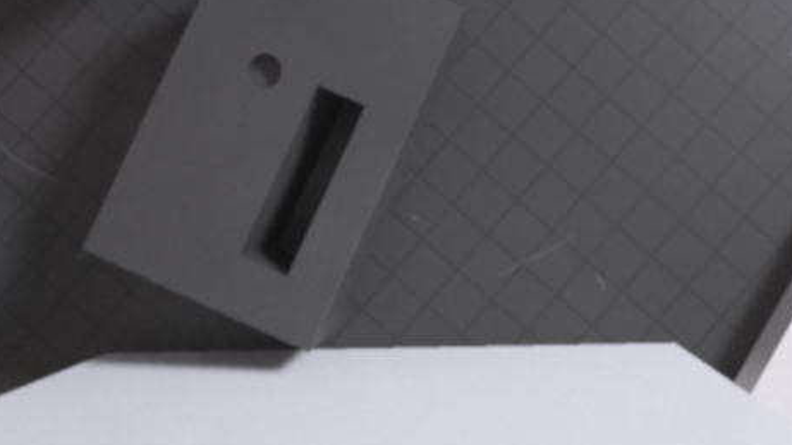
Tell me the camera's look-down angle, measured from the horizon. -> 85 deg
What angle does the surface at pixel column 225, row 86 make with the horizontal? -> 0 deg
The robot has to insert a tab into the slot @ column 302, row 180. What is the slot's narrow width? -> 1.3 cm
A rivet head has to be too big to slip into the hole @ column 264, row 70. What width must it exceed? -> 0.9 cm
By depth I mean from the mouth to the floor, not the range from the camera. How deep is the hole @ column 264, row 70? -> 0.4 cm
